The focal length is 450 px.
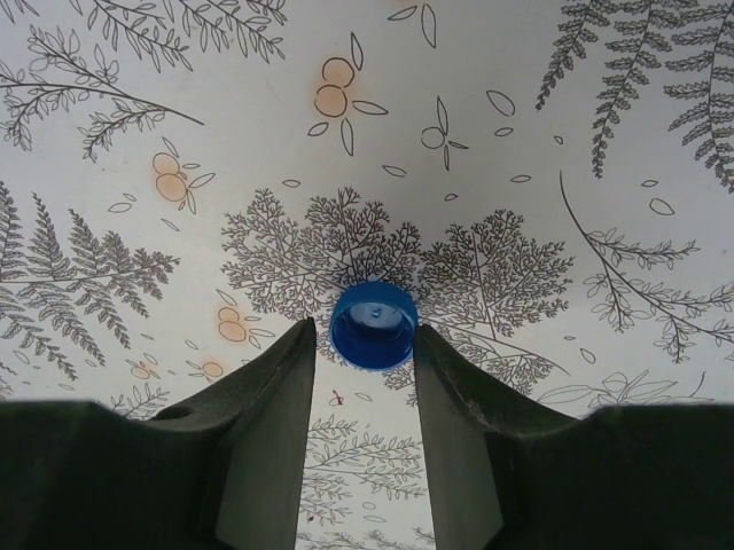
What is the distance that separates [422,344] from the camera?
0.403 ft

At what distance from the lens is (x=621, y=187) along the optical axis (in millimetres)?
134

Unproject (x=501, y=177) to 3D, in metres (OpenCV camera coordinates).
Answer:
(0.040, -0.029, 0.137)

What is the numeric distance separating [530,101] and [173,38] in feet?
0.33

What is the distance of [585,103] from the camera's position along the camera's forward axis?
4.88 inches

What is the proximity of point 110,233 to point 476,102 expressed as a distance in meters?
0.13

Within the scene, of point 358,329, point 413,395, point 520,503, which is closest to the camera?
point 520,503

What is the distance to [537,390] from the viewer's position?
17.7 cm

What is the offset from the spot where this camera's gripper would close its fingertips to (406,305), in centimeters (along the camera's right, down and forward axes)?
(1.4, -0.8, 0.4)

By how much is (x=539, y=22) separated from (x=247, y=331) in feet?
0.46

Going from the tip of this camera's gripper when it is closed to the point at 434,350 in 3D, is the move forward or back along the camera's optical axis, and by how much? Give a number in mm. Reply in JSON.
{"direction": "back", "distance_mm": 35}

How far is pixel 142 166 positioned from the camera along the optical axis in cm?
14.7

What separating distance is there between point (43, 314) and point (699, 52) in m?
0.24

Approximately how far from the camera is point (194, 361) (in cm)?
18.8

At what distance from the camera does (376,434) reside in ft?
0.65

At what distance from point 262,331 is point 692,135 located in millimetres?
154

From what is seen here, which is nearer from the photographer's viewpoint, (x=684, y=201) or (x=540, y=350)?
(x=684, y=201)

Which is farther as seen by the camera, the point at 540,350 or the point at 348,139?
the point at 540,350

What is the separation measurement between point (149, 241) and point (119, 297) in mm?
32

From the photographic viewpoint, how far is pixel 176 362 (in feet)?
0.62

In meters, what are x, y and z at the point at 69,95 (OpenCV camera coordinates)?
(-0.092, -0.055, 0.137)

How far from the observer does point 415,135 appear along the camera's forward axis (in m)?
0.13

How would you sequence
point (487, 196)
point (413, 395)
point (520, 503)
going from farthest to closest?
point (413, 395) > point (487, 196) > point (520, 503)

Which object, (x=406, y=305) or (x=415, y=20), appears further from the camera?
(x=406, y=305)

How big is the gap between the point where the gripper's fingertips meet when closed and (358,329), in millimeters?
15

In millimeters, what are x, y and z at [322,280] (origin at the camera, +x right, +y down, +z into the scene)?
(-17, 2, 161)

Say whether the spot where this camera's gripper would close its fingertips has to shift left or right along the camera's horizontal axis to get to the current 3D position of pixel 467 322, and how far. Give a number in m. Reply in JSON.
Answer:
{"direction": "right", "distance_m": 0.037}
